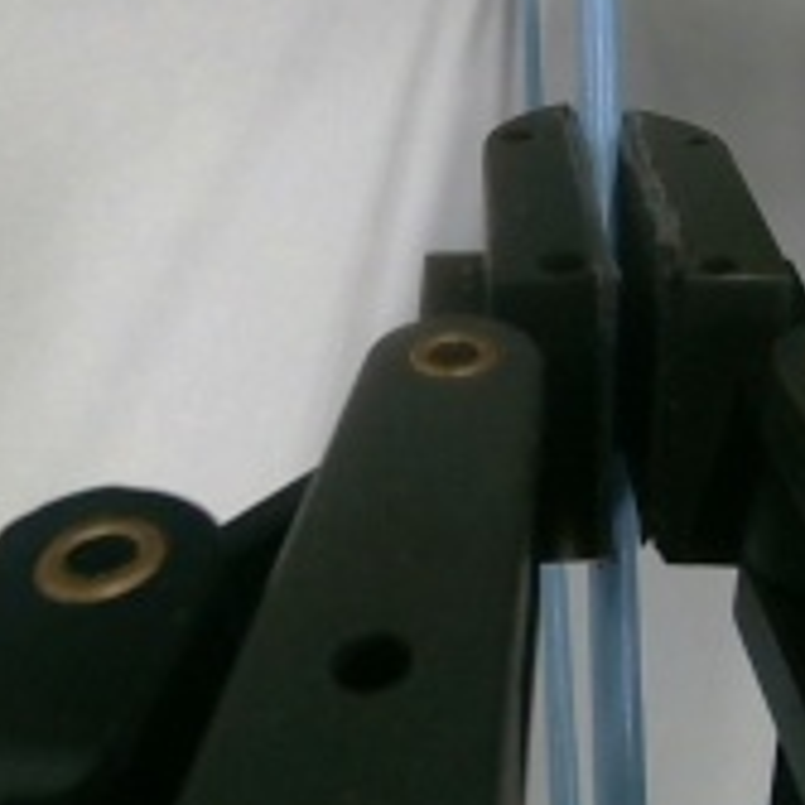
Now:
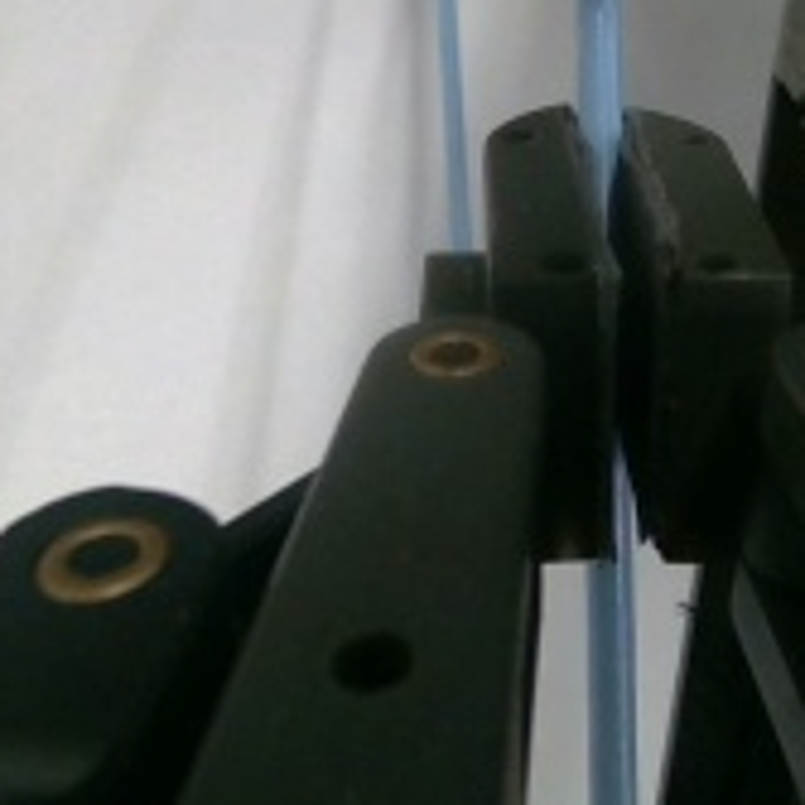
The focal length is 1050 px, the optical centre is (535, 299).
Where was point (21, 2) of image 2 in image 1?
[120, 35]
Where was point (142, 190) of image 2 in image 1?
[224, 209]
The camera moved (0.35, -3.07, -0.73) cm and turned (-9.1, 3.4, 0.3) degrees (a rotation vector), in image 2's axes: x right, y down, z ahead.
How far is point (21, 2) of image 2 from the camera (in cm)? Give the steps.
Match in image 1: (120, 35)
Lens distortion: small
With the camera's turn undone = (120, 35) rotated by (9.1, -3.4, -0.3) degrees = (18, -159)
Parallax in y = -159 − 2 = -161 px
Pixels from centre = -159 − 299 = -458 px
Depth = (focal length × move down − pixels from centre × move ahead) / parallax = (1050 × (-3.07) − (-458) × (-0.73)) / (-161) = (-3223.5 − 334.34) / (-161) = -3557.84 / (-161) = 22.1 cm
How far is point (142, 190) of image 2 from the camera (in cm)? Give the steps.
Match in image 1: (224, 209)
Lens distortion: small
With the camera's turn undone = (224, 209) rotated by (9.1, -3.4, -0.3) degrees = (144, 35)
Parallax in y = 35 − 190 = -155 px
Pixels from centre = 35 − 299 = -264 px
Depth = (focal length × move down − pixels from centre × move ahead) / parallax = (1050 × (-3.07) − (-264) × (-0.73)) / (-155) = (-3223.5 − 192.72) / (-155) = -3416.22 / (-155) = 22.0 cm
